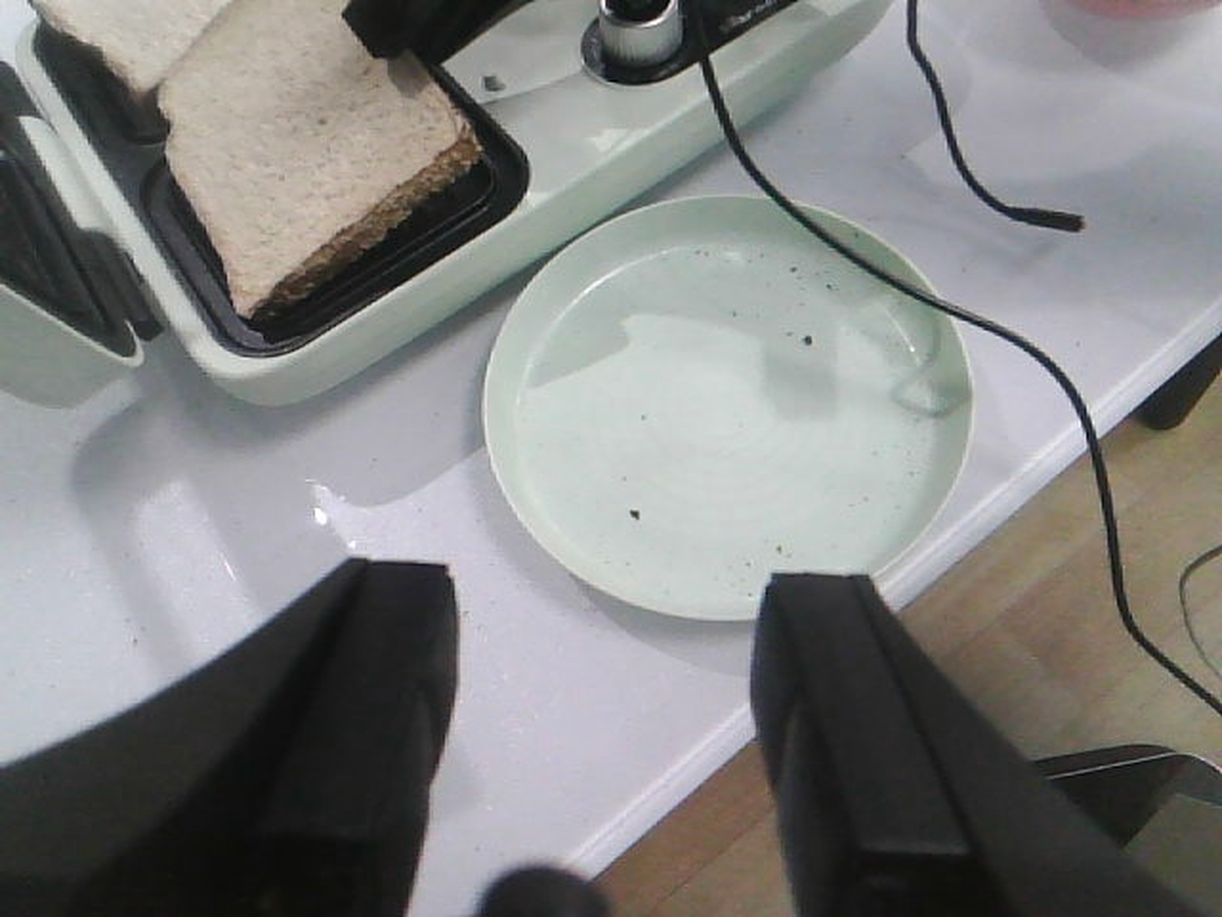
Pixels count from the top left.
Q1. distance camera the pale green plate
Give it in mm.
A1. 380 millimeters.

Q2. Quick check: width of the pale green plate, in mm?
A2. 182 millimeters.

